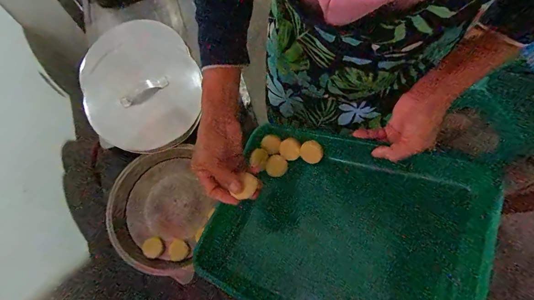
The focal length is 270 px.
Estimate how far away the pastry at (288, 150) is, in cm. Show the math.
Edge pixels: (290, 137), (290, 160)
Actual span ≈ 4.1 cm
Apparent span = 160 - 137 = 23 px
Distance = focal length · actual span / apparent span = 270 · 4.1 / 23 = 48.1 cm
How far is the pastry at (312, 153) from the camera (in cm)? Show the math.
Edge pixels: (299, 152), (323, 152)
Actual span ≈ 4.1 cm
Apparent span = 323 - 299 = 24 px
Distance = focal length · actual span / apparent span = 270 · 4.1 / 24 = 46.1 cm
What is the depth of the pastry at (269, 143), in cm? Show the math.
Edge pixels: (260, 144), (280, 144)
Actual span ≈ 3.7 cm
Apparent span = 280 - 260 = 20 px
Distance = focal length · actual span / apparent span = 270 · 3.7 / 20 = 50.0 cm
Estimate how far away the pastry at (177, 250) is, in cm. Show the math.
Edge pixels: (178, 239), (178, 261)
Actual span ≈ 4.7 cm
Apparent span = 261 - 239 = 22 px
Distance = focal length · actual span / apparent span = 270 · 4.7 / 22 = 57.7 cm
